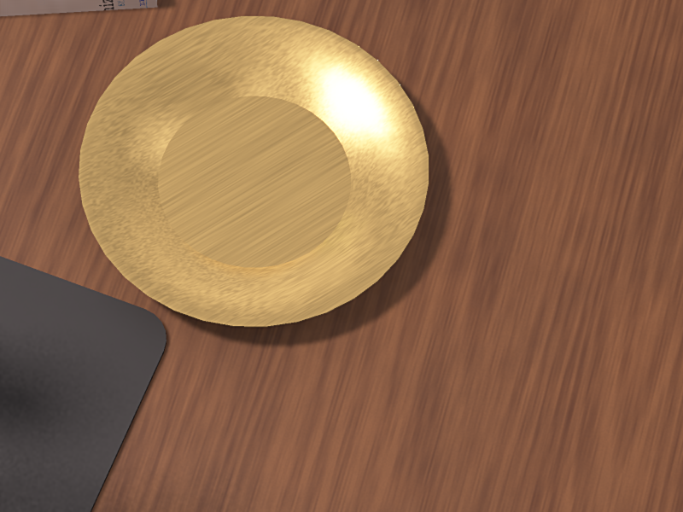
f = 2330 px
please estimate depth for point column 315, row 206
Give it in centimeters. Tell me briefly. Around 95.8 cm.
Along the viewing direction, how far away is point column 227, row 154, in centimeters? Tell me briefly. Maybe 96.7 cm.
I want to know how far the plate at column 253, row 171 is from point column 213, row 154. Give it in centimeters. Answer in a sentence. I get 1.9 cm.
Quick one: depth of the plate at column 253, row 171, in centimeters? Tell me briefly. Around 96.4 cm.
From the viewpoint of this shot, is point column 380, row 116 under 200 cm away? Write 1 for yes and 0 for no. 1
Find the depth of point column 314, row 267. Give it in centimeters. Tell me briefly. 94.0 cm, roughly.
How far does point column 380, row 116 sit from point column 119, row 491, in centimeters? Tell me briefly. Straight line: 19.1 cm.
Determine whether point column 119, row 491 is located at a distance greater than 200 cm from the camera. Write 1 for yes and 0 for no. 0
